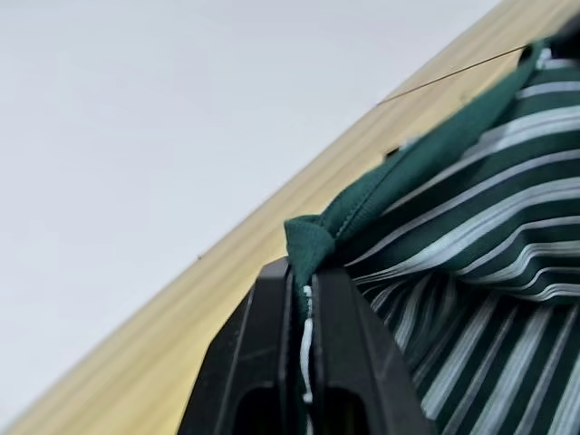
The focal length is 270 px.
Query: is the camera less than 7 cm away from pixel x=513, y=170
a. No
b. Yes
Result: a
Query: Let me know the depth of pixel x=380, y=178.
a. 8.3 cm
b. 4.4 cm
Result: a
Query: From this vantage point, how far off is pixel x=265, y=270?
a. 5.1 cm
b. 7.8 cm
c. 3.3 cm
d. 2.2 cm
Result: b
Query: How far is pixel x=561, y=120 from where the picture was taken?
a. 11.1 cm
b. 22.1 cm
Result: a
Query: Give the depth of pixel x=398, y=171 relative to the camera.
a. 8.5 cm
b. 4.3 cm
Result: a
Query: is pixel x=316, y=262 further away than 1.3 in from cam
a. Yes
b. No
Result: a
